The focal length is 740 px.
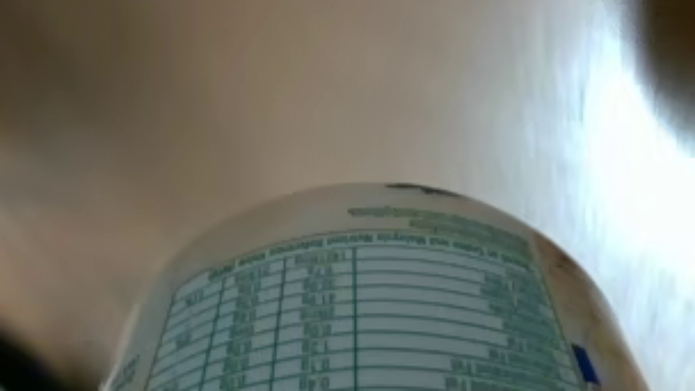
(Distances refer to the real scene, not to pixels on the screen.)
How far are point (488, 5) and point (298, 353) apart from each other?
0.303 feet

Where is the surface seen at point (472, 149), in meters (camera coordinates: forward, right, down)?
(0.161, 0.027, -0.010)

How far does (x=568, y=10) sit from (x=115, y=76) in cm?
15.7

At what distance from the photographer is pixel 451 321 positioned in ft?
0.238

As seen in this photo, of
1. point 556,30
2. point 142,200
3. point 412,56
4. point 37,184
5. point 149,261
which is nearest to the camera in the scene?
point 556,30

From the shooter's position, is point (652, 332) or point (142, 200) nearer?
point (652, 332)

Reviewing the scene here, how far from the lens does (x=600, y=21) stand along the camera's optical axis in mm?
128

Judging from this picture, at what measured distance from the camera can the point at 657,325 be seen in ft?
0.496

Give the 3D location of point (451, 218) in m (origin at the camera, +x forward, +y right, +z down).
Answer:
(0.087, 0.012, 0.003)

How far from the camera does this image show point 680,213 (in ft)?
0.445

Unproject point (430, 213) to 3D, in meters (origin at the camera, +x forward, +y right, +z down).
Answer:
(0.087, 0.010, 0.002)

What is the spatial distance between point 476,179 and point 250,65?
0.068 meters

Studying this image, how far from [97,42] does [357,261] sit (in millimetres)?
185

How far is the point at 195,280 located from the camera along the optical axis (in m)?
0.087

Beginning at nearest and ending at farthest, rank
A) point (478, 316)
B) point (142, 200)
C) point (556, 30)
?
point (478, 316), point (556, 30), point (142, 200)

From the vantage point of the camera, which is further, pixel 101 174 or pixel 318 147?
pixel 101 174

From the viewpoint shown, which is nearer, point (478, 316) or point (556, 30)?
point (478, 316)

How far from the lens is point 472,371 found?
0.220 feet

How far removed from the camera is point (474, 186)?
0.541 ft

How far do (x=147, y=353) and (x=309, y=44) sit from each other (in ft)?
0.358

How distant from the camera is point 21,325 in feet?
1.523

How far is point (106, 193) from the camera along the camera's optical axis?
0.948ft

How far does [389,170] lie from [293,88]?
32mm
